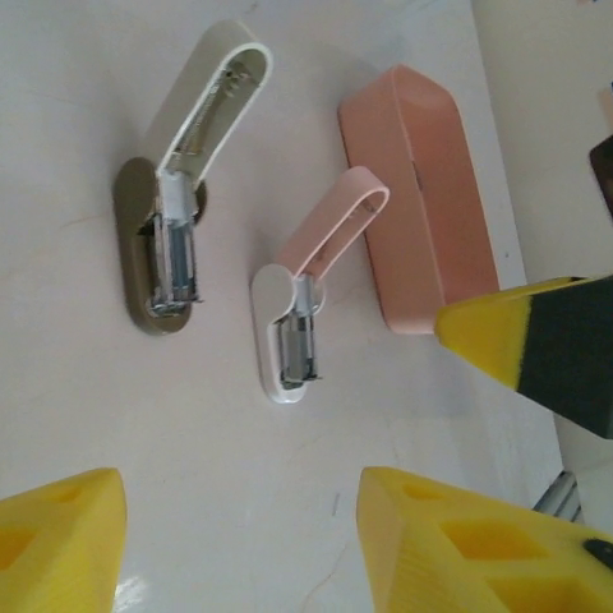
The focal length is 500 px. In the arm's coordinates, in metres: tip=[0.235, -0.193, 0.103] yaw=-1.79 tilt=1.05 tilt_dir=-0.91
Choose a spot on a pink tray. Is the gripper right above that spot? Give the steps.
Pink tray: at (418, 192)
Spot straight below the gripper: (23, 479)
Error right in the picture ≈ 0.203 m
Error up in the picture ≈ 0.159 m
Picture right, in the arm's axes = (cos(yaw), sin(yaw)) = (cos(-1.79), sin(-1.79)) = (-0.217, -0.976)
Picture up, in the arm's axes = (-sin(yaw), cos(yaw)) = (0.976, -0.217)
Move = error right × picture right + error up × picture up = 0.203 × (-0.217, -0.976) + 0.159 × (0.976, -0.217) = (0.111, -0.233) m
New position = tip + move = (0.235, -0.193) + (0.111, -0.233) = (0.346, -0.426) m
Distance to move = √(0.111² + (-0.233)²) = 0.258 m
Lined up (within 0.02 m)? 0.258 ≥ 0.02, so no
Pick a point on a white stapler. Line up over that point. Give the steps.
White stapler: at (175, 230)
Spot straight below the gripper: (23, 479)
Error right in the picture ≈ 0.039 m
Error up in the picture ≈ 0.089 m
Picture right, in the arm's axes = (cos(yaw), sin(yaw)) = (cos(-1.79), sin(-1.79)) = (-0.217, -0.976)
Picture up, in the arm's axes = (-sin(yaw), cos(yaw)) = (0.976, -0.217)
Move = error right × picture right + error up × picture up = 0.039 × (-0.217, -0.976) + 0.089 × (0.976, -0.217) = (0.078, -0.057) m
New position = tip + move = (0.235, -0.193) + (0.078, -0.057) = (0.313, -0.250) m
Distance to move = √(0.078² + (-0.057)²) = 0.097 m
Lined up already (within 0.02 m)? 0.097 ≥ 0.02, so no
